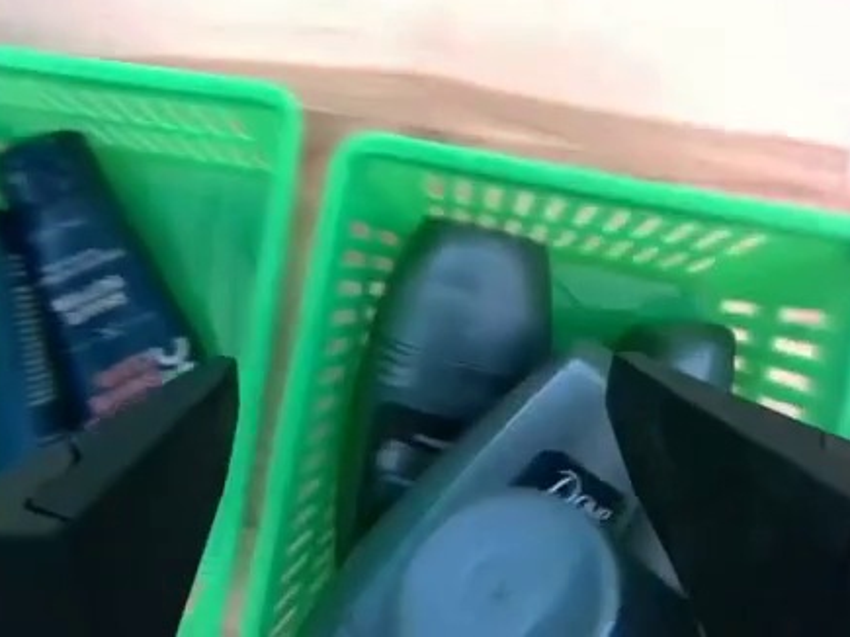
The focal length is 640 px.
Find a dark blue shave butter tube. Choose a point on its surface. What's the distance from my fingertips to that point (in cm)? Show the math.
Where the fingertips would meet: at (440, 394), depth ≈ 10.9 cm
Dark blue shave butter tube: at (118, 325), depth ≈ 17.7 cm
Ahead = object depth - fingertip depth = 17.7 - 10.9 = 6.8 cm
Right of the fingertips ≈ -8.3 cm
Down from the fingertips ≈ -0.8 cm
Straight-line distance = √(ahead² + right² + down²) = √(6.8² + (-8.3)² + (-0.8)²) = 10.8 cm
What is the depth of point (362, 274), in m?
0.151
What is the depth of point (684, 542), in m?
0.087
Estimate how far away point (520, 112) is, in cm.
18.4
